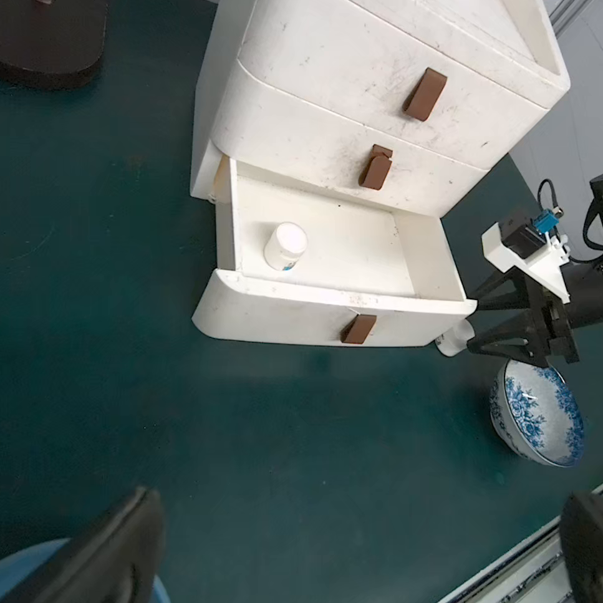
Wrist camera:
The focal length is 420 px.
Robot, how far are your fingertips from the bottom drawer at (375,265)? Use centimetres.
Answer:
40.1
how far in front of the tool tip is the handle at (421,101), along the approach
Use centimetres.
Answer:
28.8
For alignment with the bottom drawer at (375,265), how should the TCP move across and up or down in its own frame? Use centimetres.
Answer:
right: 1.5 and down: 12.0
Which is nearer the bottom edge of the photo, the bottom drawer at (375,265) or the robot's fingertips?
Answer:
the robot's fingertips
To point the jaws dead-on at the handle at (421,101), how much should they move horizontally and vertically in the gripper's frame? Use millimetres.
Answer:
right: 46 and up: 56
